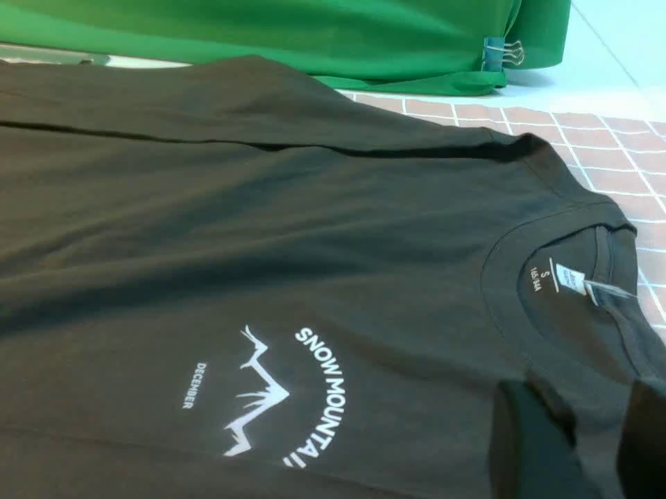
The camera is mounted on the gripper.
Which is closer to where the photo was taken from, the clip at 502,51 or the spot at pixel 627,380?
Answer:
Going with the spot at pixel 627,380.
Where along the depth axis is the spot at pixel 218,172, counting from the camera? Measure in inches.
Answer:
It's roughly 18in from the lens.
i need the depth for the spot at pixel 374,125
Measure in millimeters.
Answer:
I'd say 545mm.
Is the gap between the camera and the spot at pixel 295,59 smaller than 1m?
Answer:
Yes
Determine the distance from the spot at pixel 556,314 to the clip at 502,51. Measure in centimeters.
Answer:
I get 40cm.
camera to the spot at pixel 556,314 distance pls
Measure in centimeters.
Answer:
I'd say 36cm.
